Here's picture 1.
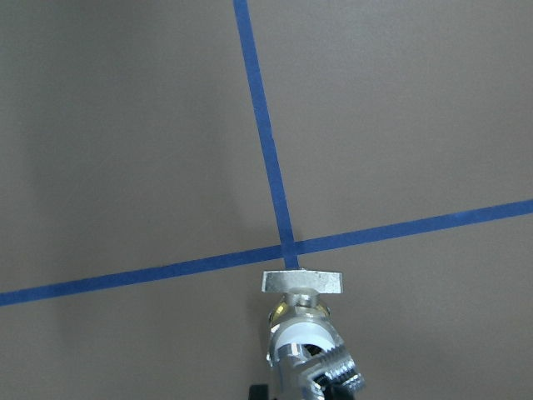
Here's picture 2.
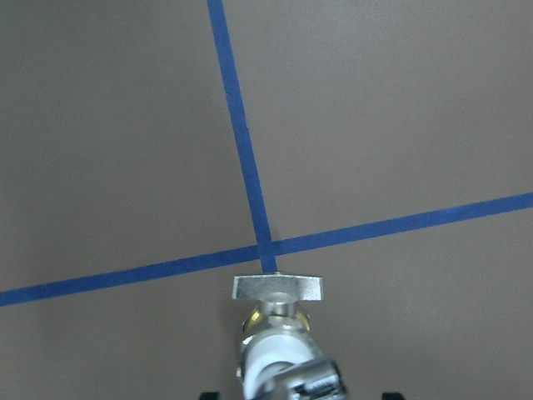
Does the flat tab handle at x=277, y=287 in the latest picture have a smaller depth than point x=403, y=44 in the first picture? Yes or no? yes
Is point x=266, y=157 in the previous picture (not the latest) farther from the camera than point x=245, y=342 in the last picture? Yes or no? yes
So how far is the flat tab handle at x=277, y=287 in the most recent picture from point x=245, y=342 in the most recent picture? 1.3 in
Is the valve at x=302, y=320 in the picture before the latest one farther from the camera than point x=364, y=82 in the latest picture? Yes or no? no
